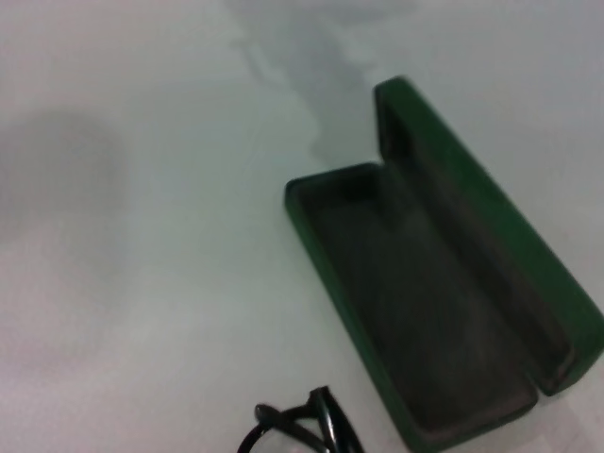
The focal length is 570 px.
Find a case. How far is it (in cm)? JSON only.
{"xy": [444, 311], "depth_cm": 28.9}
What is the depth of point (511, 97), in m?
0.405
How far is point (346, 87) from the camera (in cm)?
39.8
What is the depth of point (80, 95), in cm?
36.9
